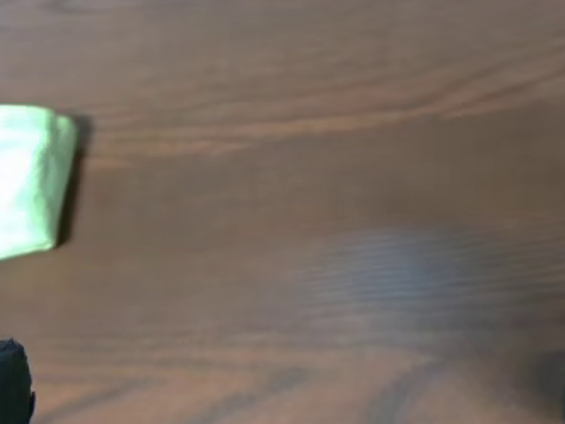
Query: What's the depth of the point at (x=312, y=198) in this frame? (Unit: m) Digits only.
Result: 0.400
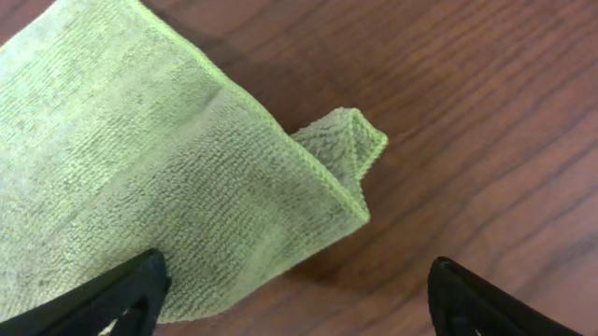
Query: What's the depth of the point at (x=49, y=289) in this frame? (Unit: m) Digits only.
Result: 0.105
